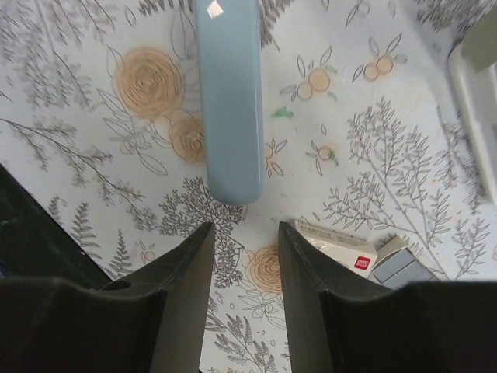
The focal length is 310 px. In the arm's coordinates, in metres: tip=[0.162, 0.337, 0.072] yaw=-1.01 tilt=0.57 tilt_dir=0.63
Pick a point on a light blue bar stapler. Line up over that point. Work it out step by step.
Light blue bar stapler: pixel (228, 35)
Going straight down, the gripper lands at: (250, 195)
Gap right in the image ~ -0.007 m
Gap up in the image ~ 0.087 m
Image right, in the arm's axes = (cos(yaw), sin(yaw)) = (cos(-1.01), sin(-1.01)) = (0.532, -0.847)
Image up, in the arm's axes = (-sin(yaw), cos(yaw)) = (0.847, 0.532)
Move = gap right * image right + gap up * image up = -0.007 * (0.532, -0.847) + 0.087 * (0.847, 0.532) = (0.070, 0.052) m
Target = tip + move = (0.162, 0.337) + (0.070, 0.052) = (0.232, 0.389) m
Length of the move = sqrt(0.070**2 + 0.052**2) = 0.087 m
Lined up to begin with (within 0.02 m)? 0.087 >= 0.02, so no
